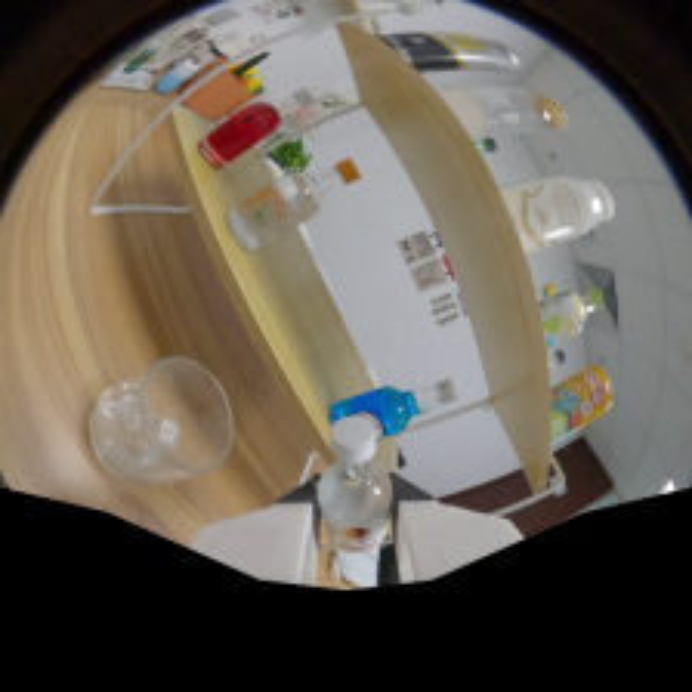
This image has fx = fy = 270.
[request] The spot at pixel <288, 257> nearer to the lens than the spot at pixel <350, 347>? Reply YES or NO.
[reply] YES
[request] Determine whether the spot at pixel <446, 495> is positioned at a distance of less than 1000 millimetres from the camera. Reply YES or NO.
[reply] NO
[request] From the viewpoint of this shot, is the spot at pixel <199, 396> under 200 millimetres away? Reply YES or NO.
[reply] YES
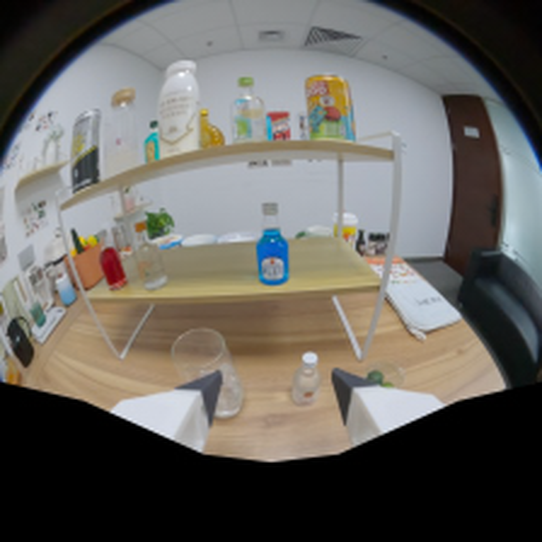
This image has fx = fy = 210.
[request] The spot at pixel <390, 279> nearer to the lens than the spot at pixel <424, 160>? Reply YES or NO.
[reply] YES
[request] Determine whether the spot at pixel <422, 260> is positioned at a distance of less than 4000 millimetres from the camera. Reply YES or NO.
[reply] YES
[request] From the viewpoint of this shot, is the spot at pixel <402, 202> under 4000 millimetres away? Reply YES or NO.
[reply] YES
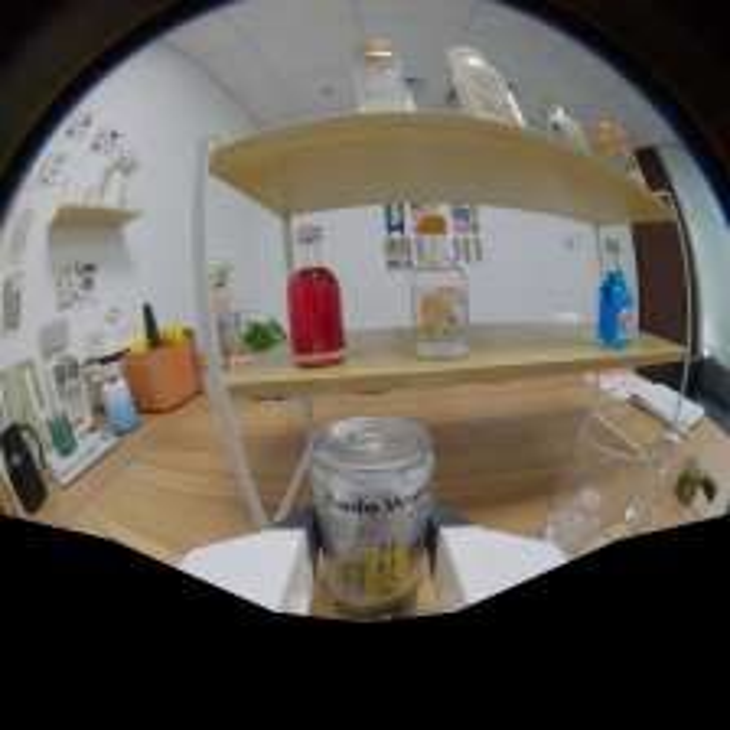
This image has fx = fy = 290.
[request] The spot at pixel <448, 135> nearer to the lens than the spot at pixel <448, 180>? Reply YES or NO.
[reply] YES
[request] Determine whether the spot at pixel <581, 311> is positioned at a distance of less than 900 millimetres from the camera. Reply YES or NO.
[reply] NO
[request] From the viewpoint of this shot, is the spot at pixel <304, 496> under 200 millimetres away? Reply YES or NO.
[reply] NO
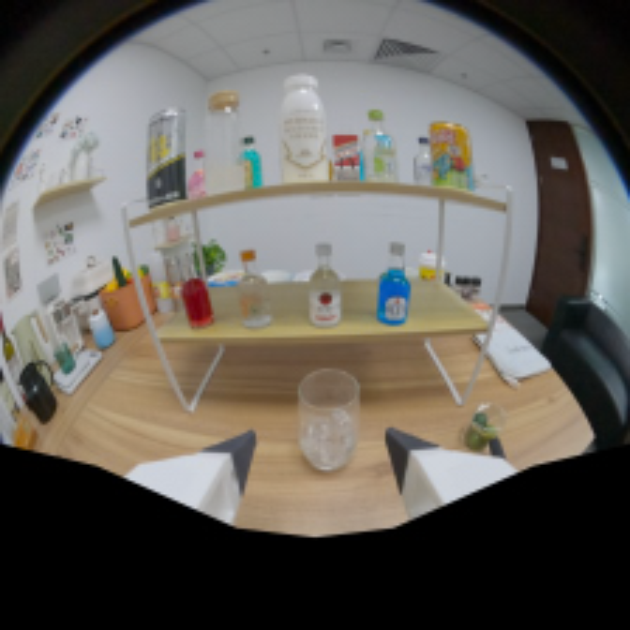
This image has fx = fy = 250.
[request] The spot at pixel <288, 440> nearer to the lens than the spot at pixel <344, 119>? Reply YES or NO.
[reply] YES
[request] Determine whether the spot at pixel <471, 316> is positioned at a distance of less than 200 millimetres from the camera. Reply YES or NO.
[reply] NO
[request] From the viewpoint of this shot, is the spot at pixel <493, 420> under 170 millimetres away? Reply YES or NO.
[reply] NO
